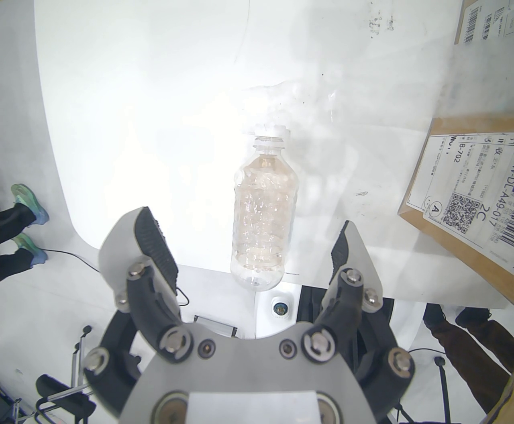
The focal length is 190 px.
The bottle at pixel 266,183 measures 6 cm across.
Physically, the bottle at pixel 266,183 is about 18 cm in length.
